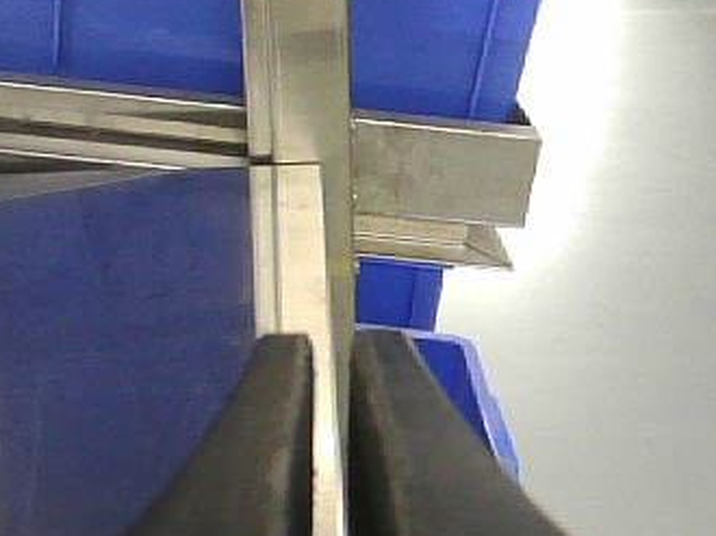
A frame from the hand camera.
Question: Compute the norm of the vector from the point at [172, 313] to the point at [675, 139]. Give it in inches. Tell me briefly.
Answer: Best guess: 105.6 inches.

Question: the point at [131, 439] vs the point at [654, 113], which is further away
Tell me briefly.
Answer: The point at [654, 113] is the more distant one.

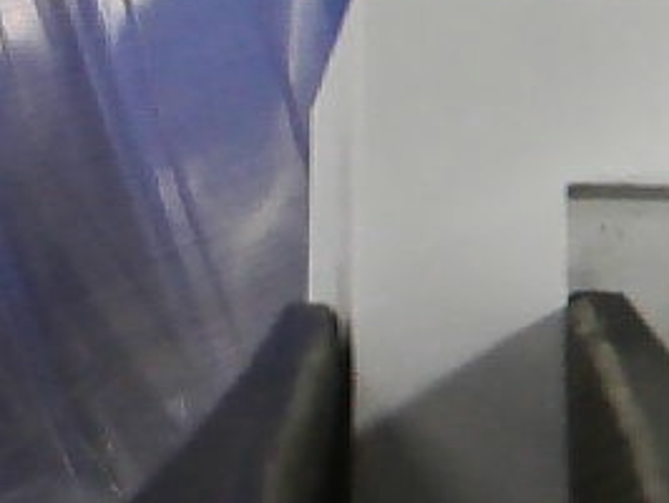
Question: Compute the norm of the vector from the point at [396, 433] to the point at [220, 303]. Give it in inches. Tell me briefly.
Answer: Best guess: 14.2 inches.

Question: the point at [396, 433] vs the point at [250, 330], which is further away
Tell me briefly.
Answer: The point at [250, 330] is the more distant one.

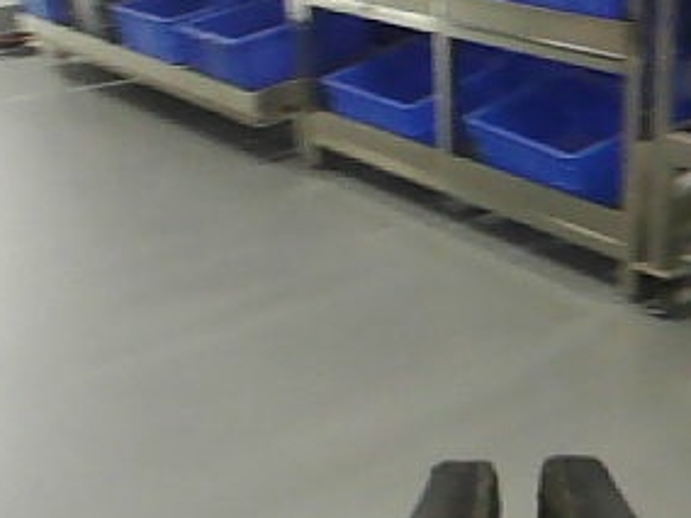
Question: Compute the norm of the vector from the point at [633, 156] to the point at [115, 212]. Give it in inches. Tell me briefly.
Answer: Best guess: 59.2 inches.

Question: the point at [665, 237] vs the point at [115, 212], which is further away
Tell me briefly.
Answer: The point at [115, 212] is the more distant one.

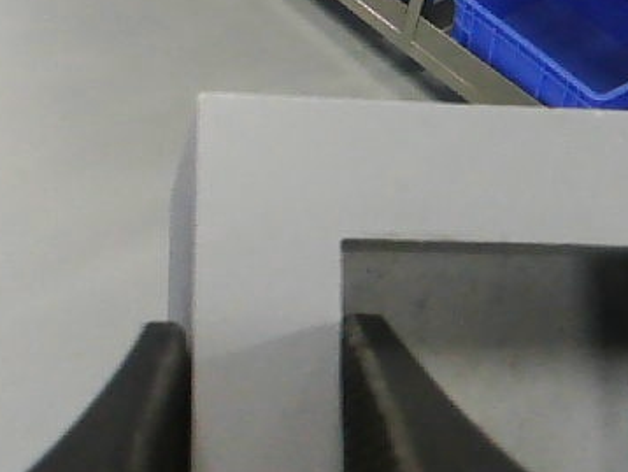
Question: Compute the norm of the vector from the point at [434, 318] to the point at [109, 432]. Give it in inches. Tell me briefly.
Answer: Best guess: 2.7 inches.

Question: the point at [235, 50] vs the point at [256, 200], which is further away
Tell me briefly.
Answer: The point at [235, 50] is the more distant one.

